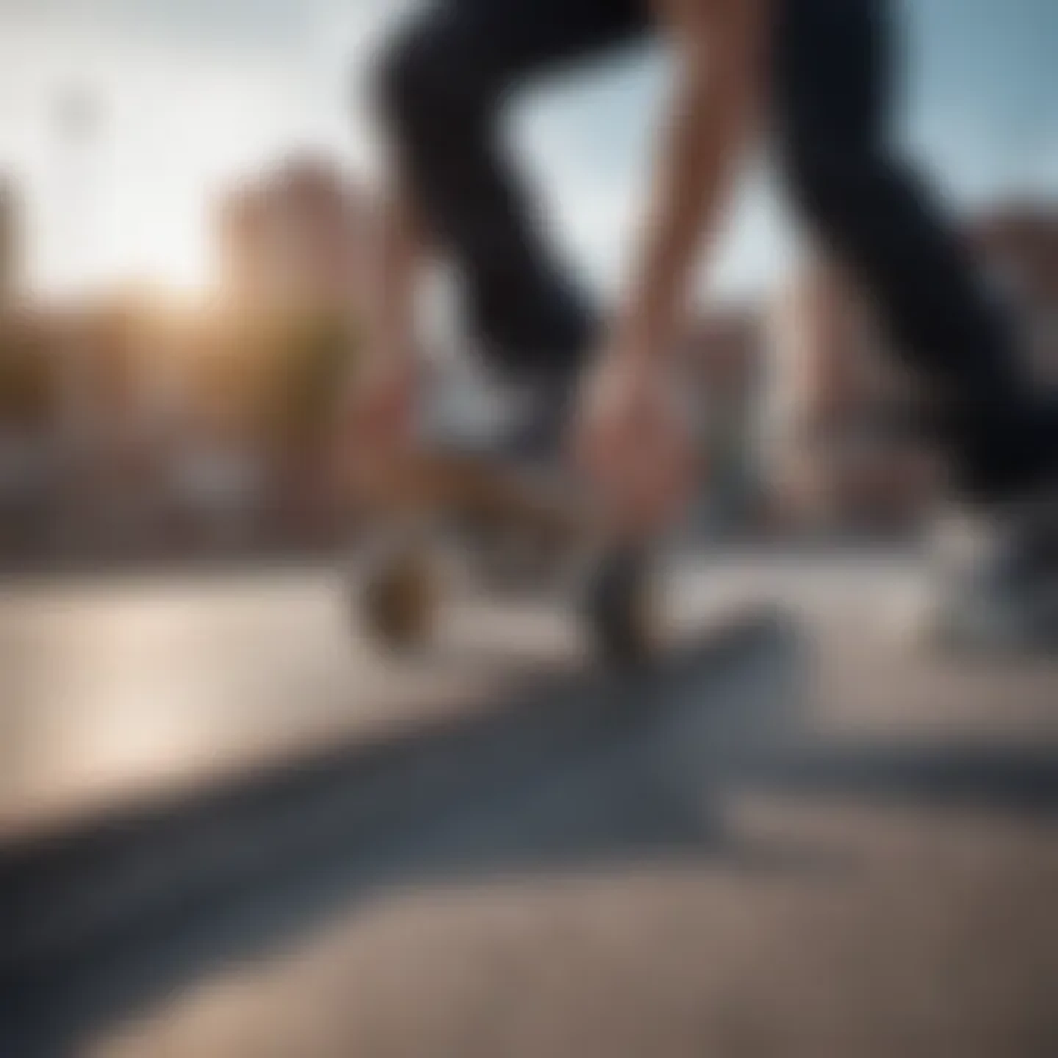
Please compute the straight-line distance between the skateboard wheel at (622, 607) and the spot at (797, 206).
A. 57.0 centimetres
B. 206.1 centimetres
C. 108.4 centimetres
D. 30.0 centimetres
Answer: D
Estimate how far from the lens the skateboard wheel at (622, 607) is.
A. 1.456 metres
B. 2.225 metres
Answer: A
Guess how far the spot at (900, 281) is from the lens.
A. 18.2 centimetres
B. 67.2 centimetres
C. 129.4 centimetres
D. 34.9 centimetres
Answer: C
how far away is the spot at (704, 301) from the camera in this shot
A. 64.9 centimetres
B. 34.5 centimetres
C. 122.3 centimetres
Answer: C
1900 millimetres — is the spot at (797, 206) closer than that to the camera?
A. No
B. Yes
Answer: B
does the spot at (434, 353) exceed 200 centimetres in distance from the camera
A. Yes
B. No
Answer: B
